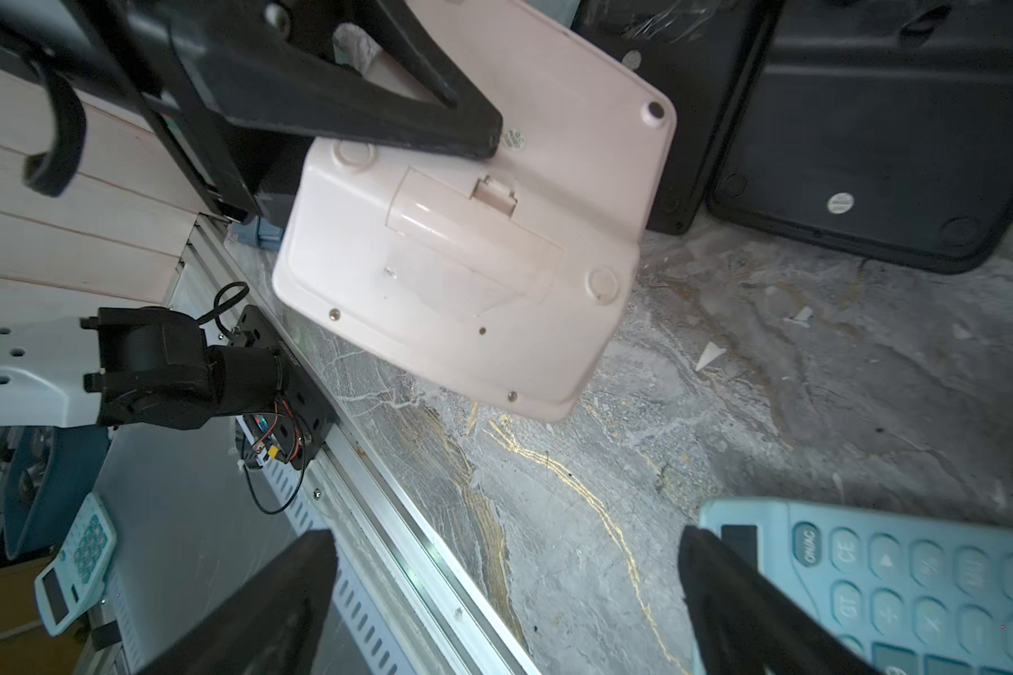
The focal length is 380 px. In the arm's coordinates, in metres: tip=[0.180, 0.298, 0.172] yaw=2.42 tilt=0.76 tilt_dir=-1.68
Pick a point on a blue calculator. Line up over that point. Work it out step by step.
Blue calculator: at (928, 585)
Where the gripper would land: (638, 454)
Gap right in the image ≈ 0.120 m
Gap up in the image ≈ -0.038 m
Image right, in the arm's axes = (cos(yaw), sin(yaw)) = (cos(2.42), sin(2.42)) = (-0.751, 0.661)
Image up, in the arm's axes = (-sin(yaw), cos(yaw)) = (-0.661, -0.751)
Move = gap right * image right + gap up * image up = 0.120 * (-0.751, 0.661) + (-0.038) * (-0.661, -0.751) = (-0.065, 0.108) m
New position = tip + move = (0.180, 0.298) + (-0.065, 0.108) = (0.115, 0.406) m
Distance to move = sqrt((-0.065)^2 + 0.108^2) = 0.126 m
Lined up to begin with (within 0.02 m)? 0.126 >= 0.02, so no
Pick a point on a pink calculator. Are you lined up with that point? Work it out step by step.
Pink calculator: at (460, 251)
Where the gripper would land: (638, 454)
Gap right in the image ≈ -0.019 m
Gap up in the image ≈ 0.076 m
Image right, in the arm's axes = (cos(yaw), sin(yaw)) = (cos(2.42), sin(2.42)) = (-0.751, 0.661)
Image up, in the arm's axes = (-sin(yaw), cos(yaw)) = (-0.661, -0.751)
Move = gap right * image right + gap up * image up = -0.019 * (-0.751, 0.661) + 0.076 * (-0.661, -0.751) = (-0.036, -0.070) m
New position = tip + move = (0.180, 0.298) + (-0.036, -0.070) = (0.144, 0.228) m
Distance to move = sqrt((-0.036)^2 + (-0.070)^2) = 0.079 m
Lined up (within 0.02 m)? 0.079 >= 0.02, so no
